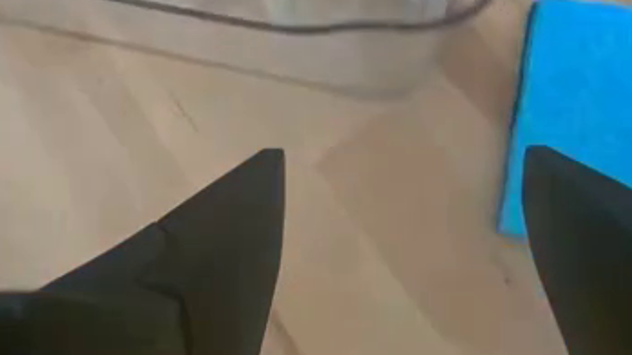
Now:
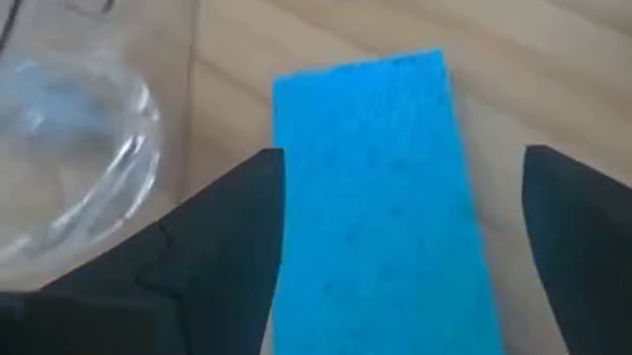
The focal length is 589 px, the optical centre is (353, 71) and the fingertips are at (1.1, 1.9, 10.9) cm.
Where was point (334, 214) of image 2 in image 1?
[567, 125]
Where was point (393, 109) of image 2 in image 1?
out of view
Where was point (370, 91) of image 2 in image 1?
[617, 34]
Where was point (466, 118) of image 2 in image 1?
out of view
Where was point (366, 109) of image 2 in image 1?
[611, 48]
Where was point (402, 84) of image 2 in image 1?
out of view
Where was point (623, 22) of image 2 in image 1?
out of view
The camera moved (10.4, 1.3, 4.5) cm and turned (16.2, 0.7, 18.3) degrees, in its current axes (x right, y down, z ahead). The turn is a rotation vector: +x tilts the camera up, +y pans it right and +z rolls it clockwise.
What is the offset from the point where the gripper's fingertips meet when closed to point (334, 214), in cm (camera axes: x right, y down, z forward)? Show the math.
In image 1: (567, 125)
Lens distortion: small
Corrected for the turn = (567, 125) rotated by (-16.2, -0.7, -18.3) degrees = (603, 224)
Shift in x = 603 - 334 = 269 px
Pixels from centre = 603 - 353 = 250 px
Depth = (focal length * move right - pixels from centre * move ahead) / shift = (589 * 10.4 - 250 * 4.5) / 269 = (6125.6 - 1125) / 269 = 5000.6 / 269 = 18.6 cm
Right of the camera = (x - centre x) * depth / focal length = (334 - 353) * 18.6 / 589 = -0.6 cm
Down from the camera = (y - centre y) * depth / focal length = (214 - 71) * 18.6 / 589 = 4.5 cm
From the fingertips = (right, down, depth) - fingertips = (-0.6, 4.5, 18.6) - (1.1, 1.9, 10.9) = (-1.7, 2.6, 7.7) cm
Is that point where the fingertips would close? no
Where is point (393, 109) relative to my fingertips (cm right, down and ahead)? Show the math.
In image 1: out of view, so can't triangulate
Depth by eye ~ 20.0 cm
Right of the camera = (x - centre x) * depth / focal length = (393 - 353) * 20.0 / 589 = 1.4 cm
Down from the camera = (y - centre y) * depth / focal length = (109 - 71) * 20.0 / 589 = 1.3 cm
From the fingertips = (right, down, depth) - fingertips = (1.4, 1.3, 20.0) - (1.1, 1.9, 10.9) = (0.3, -0.6, 9.1) cm
Is that point where the fingertips would close? no
